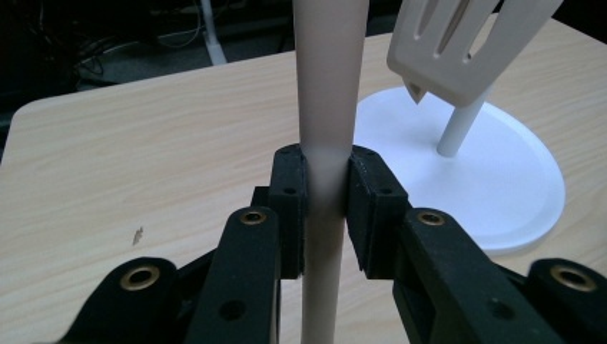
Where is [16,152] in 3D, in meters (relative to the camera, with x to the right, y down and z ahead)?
(-0.276, -0.019, 0.297)

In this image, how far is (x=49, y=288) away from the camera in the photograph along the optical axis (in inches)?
8.61

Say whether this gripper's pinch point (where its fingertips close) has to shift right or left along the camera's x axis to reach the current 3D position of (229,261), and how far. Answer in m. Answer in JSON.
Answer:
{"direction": "left", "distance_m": 0.024}

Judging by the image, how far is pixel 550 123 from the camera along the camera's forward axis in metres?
0.354

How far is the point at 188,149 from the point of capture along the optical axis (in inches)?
12.10

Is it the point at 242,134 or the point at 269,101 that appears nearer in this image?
the point at 242,134

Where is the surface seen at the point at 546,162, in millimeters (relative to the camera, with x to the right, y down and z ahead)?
(235, -9, 299)

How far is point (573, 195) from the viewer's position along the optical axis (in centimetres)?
28.9

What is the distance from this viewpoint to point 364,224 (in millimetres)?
86

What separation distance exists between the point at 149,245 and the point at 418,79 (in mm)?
233

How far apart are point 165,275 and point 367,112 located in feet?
0.996

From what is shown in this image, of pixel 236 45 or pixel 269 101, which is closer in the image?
pixel 269 101

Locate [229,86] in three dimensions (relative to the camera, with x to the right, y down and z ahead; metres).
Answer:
(-0.089, -0.103, 0.376)

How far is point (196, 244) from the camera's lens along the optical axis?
0.801 ft

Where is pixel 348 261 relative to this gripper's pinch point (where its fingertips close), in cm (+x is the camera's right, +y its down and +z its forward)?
(2.5, 6.7, 12.9)

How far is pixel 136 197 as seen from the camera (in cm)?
27.0

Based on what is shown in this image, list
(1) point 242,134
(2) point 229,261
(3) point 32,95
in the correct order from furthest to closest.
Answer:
(3) point 32,95
(1) point 242,134
(2) point 229,261

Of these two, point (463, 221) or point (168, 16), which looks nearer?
point (463, 221)

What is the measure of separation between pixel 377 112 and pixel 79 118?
32.0 cm

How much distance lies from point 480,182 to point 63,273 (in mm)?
347

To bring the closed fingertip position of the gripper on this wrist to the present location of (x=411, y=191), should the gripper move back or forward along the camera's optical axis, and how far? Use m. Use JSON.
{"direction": "forward", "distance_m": 0.161}

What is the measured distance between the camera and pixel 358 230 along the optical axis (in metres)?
0.091

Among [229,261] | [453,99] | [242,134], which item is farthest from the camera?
[242,134]

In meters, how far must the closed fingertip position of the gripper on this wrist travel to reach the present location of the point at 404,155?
0.208

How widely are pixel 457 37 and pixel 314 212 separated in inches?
5.77

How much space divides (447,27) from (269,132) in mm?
193

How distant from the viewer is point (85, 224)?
251mm
